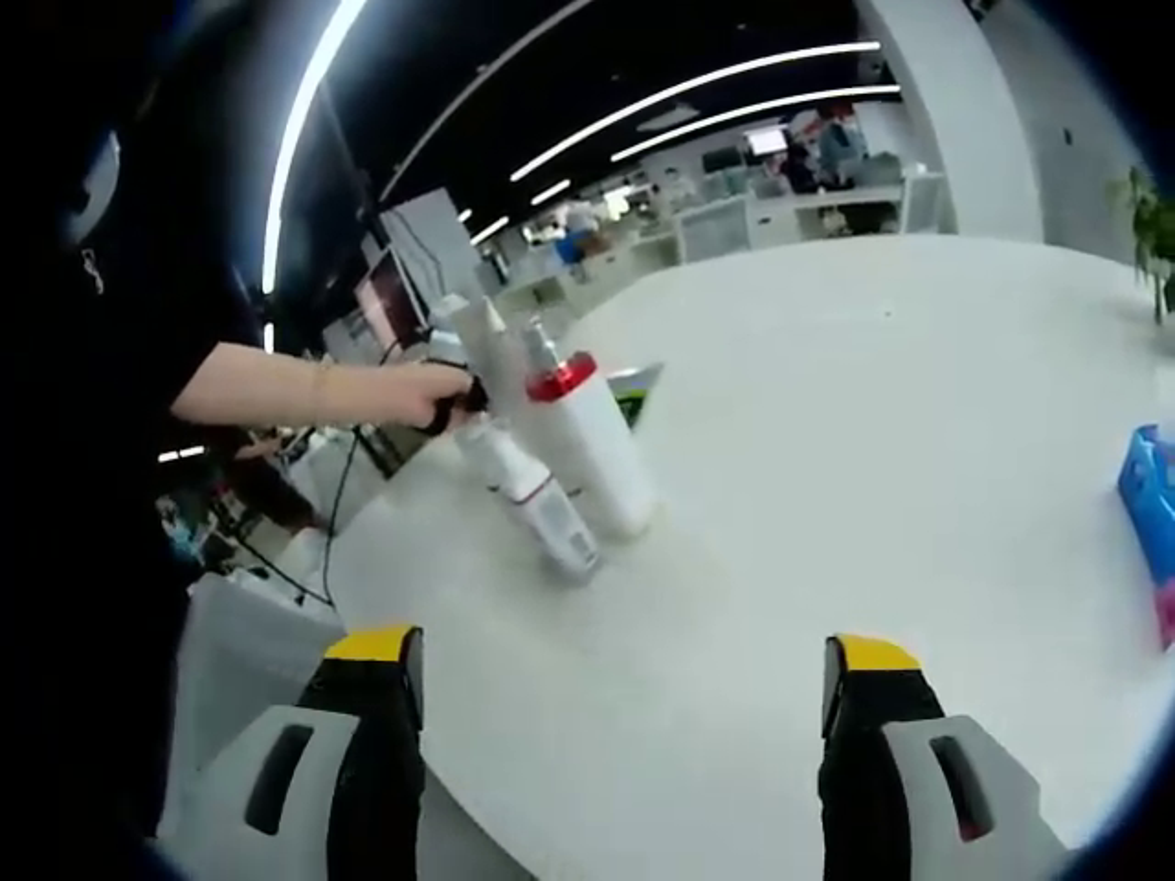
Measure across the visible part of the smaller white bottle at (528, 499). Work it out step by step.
Actual size ≈ 3.2 cm
Endpoints: (512, 513), (553, 479)
Size in pixels = √((553 − 512)² + (513 − 479)²) = 53 px
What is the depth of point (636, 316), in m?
0.754
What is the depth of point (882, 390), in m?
0.276
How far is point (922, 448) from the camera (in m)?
0.209
